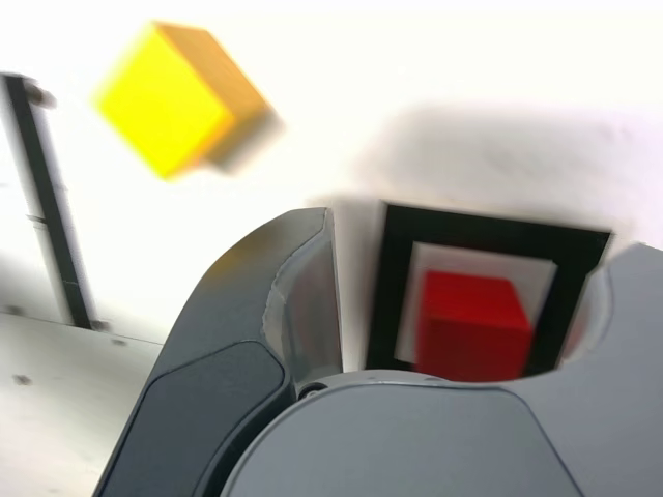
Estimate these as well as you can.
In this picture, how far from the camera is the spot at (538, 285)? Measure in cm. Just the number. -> 18.6
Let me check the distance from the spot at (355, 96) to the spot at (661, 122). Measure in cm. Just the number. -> 11.5
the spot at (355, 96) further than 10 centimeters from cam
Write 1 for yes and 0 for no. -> 1
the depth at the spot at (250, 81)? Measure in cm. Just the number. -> 17.0
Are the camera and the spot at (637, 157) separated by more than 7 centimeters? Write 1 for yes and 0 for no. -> 1
